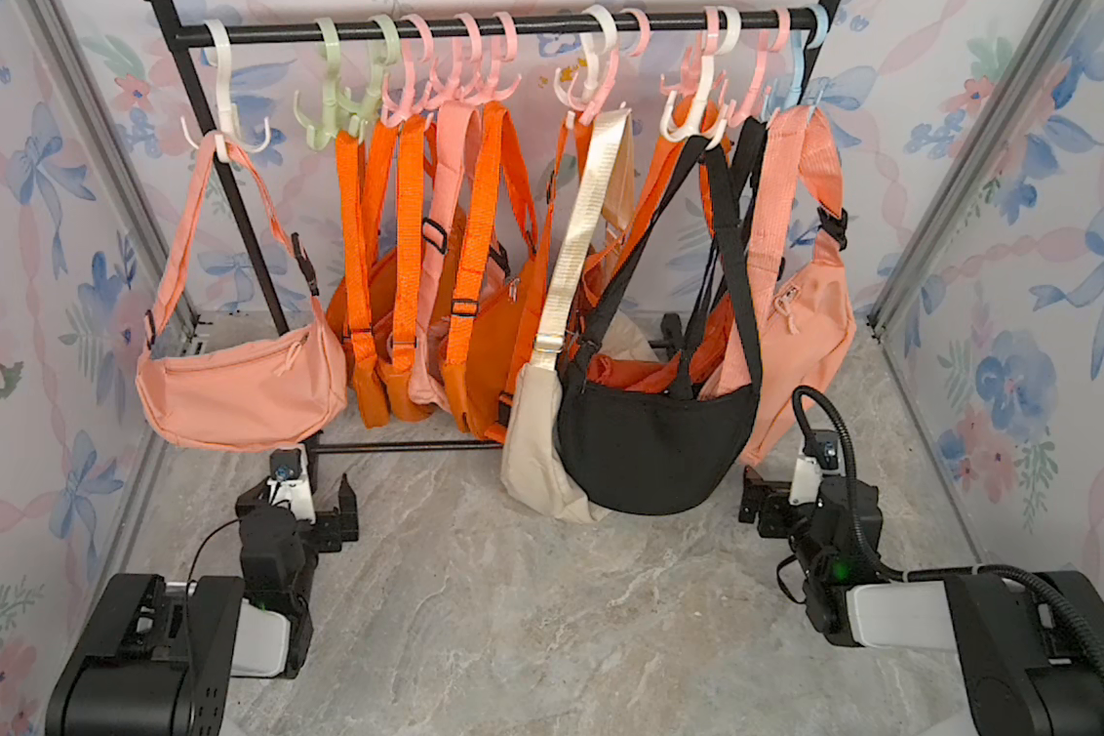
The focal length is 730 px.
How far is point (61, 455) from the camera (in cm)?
92.2
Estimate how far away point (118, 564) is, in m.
0.976
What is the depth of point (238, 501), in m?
0.857
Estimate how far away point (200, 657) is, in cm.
47.8
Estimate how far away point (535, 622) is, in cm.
90.6
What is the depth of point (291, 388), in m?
0.951
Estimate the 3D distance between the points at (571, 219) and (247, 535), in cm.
46.6
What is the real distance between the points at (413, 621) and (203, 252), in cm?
67.8
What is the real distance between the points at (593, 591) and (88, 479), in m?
0.689
